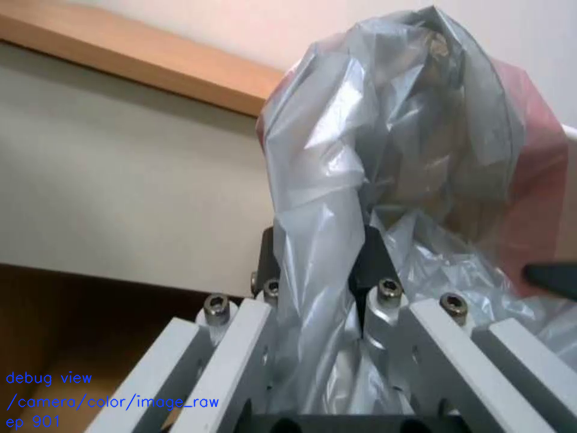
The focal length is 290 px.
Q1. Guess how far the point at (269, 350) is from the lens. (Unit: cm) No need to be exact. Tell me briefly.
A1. Close to 9 cm.

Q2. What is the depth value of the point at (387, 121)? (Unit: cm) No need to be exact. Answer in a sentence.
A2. It's roughly 12 cm from the lens.

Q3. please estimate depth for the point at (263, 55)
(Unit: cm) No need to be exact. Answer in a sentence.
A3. I'd say 54 cm.

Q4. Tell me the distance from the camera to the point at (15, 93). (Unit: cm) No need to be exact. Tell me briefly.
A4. Roughly 22 cm from the viewpoint.

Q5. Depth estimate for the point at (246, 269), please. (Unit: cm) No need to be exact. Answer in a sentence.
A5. The depth is 30 cm.

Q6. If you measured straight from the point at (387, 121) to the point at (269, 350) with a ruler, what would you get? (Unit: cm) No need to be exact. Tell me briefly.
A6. Estimated: 8 cm.

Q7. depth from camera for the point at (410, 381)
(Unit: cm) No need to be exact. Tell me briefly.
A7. Maybe 9 cm.

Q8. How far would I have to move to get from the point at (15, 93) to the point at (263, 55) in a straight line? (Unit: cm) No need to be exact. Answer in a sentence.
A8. I get 39 cm.

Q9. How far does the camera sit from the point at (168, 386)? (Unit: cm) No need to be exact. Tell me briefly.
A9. Around 7 cm.

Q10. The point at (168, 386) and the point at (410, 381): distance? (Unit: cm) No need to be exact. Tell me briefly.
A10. 7 cm or so.

